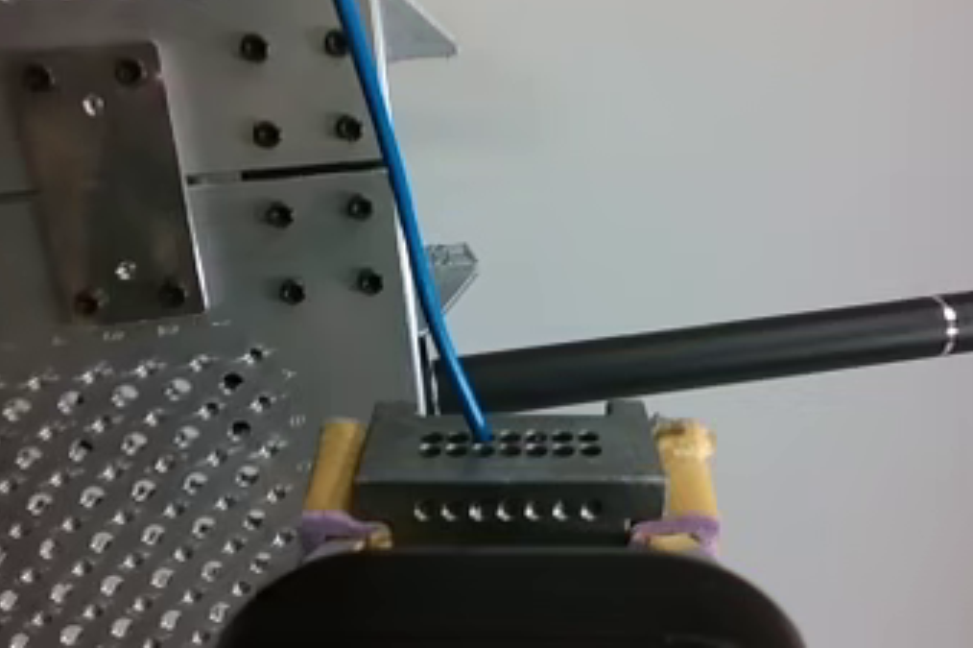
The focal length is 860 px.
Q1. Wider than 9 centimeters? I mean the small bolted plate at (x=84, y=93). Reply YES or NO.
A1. NO

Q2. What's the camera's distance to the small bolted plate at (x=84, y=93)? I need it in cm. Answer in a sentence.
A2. The small bolted plate at (x=84, y=93) is at a depth of 30.5 centimeters.

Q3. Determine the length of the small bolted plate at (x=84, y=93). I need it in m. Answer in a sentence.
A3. End to end, the small bolted plate at (x=84, y=93) spans about 0.097 meters.

